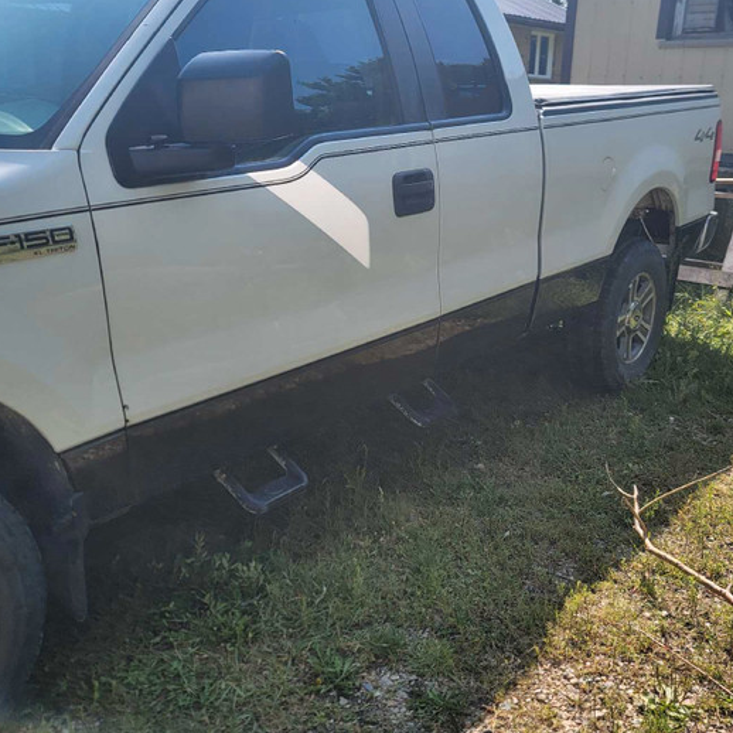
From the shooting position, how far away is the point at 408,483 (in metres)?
4.18

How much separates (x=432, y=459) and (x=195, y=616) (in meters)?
1.59

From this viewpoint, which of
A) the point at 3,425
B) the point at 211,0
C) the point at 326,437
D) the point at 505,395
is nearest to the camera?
the point at 3,425

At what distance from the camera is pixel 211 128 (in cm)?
260

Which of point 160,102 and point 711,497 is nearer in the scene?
point 160,102

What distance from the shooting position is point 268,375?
306cm

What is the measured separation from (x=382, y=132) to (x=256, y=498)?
141 cm

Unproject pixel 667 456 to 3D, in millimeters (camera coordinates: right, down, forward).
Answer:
(1473, 440, 4478)

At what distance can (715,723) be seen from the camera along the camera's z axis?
272 centimetres

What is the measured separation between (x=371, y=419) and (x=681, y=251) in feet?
7.42

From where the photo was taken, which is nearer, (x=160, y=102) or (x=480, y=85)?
(x=160, y=102)

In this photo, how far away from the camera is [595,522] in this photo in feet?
12.7

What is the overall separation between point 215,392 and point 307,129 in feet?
3.20

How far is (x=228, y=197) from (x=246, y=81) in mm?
383

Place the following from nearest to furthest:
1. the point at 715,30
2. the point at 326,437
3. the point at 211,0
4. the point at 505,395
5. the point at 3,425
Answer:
the point at 3,425 → the point at 211,0 → the point at 326,437 → the point at 505,395 → the point at 715,30

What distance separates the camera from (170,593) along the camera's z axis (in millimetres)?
3312

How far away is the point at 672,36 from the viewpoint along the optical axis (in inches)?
379

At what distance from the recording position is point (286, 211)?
9.77ft

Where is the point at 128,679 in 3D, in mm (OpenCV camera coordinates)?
(-741, 975, 2870)

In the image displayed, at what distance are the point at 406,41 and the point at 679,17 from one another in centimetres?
717

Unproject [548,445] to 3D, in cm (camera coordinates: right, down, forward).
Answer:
(91, 39, 461)

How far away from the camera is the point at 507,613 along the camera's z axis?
3.23 meters
